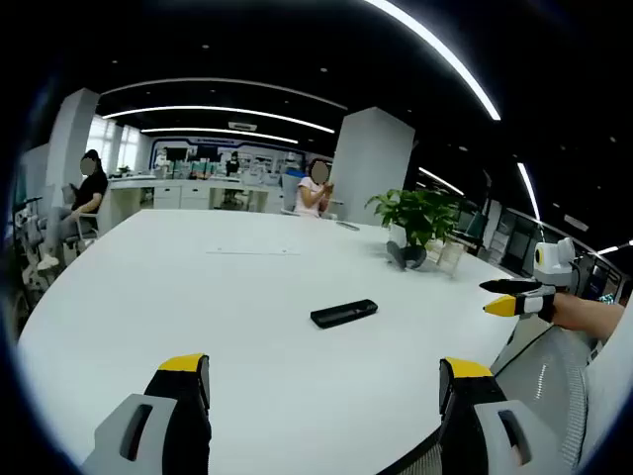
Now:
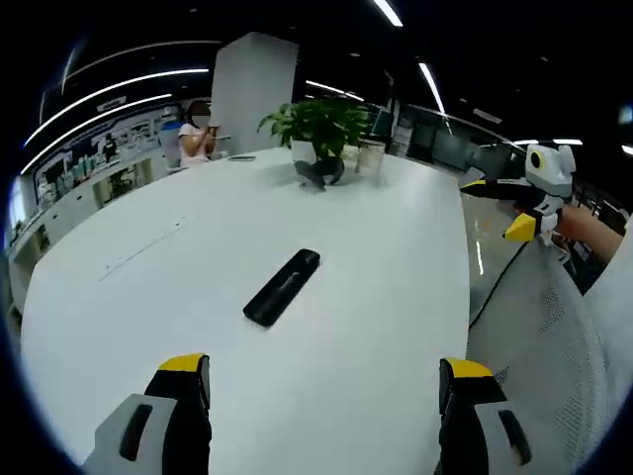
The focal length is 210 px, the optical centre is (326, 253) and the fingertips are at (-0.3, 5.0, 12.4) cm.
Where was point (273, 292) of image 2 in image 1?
[335, 313]
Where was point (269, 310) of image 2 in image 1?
[330, 321]
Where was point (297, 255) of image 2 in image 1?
[361, 301]
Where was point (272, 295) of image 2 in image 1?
[334, 314]
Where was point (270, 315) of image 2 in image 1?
[328, 323]
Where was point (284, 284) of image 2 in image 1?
[345, 312]
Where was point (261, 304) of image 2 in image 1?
[325, 315]
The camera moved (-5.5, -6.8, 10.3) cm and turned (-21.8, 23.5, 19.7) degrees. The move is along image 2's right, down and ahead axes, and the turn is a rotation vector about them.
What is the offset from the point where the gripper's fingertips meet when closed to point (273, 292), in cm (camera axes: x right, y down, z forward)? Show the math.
Match in image 1: (335, 313)
Lens distortion: small
Without the rotation = (335, 313) rotated by (21.8, -23.5, -19.7) degrees = (254, 242)
Shift in y = 242 - 292 = -50 px
Pixels from centre = 242 - 253 = -11 px
Depth = (focal length * move down - pixels from centre * move ahead) / shift = (210 * (-6.8) - (-11) * 10.3) / (-50) = (-1428 - (-113.3)) / (-50) = -1314.7 / (-50) = 26.3 cm
Right of the camera ≈ -7.0 cm
Down from the camera ≈ 5.0 cm
Offset = (right, down, depth) - fingertips = (-7.0, 5.0, 26.3) - (-0.3, 5.0, 12.4) = (-6.7, 0.0, 13.9) cm
Between the fingers? no
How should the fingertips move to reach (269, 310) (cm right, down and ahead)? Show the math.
Match in image 1: (330, 321)
Lens distortion: small
Without the rotation = (330, 321) rotated by (21.8, -23.5, -19.7) degrees = (252, 251)
Shift in y = 251 - 310 = -59 px
Pixels from centre = 251 - 253 = -2 px
Depth = (focal length * move down - pixels from centre * move ahead) / shift = (210 * (-6.8) - (-2) * 10.3) / (-59) = (-1428 - (-20.6)) / (-59) = -1407.4 / (-59) = 23.9 cm
Right of the camera ≈ -6.9 cm
Down from the camera ≈ 6.8 cm
Offset = (right, down, depth) - fingertips = (-6.9, 6.8, 23.9) - (-0.3, 5.0, 12.4) = (-6.6, 1.8, 11.5) cm
Between the fingers? no
